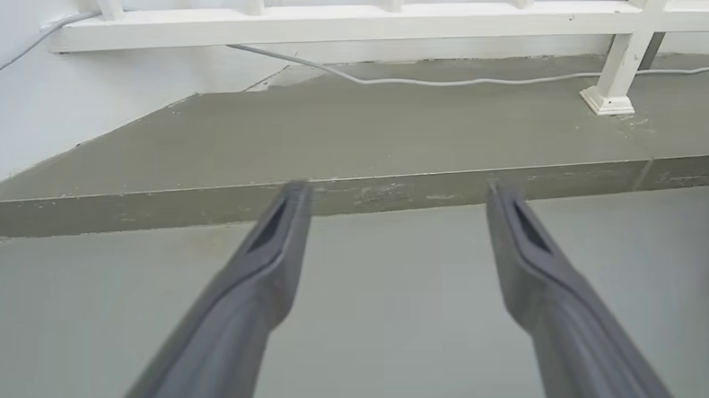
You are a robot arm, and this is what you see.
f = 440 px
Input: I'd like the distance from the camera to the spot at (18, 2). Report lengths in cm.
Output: 54.2 cm
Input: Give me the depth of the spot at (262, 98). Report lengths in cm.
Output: 79.6 cm
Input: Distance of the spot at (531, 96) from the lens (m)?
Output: 0.782 m
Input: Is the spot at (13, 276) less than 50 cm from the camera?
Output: no
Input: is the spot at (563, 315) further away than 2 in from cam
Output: yes
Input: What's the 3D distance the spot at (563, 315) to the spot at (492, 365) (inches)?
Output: 19.6 in
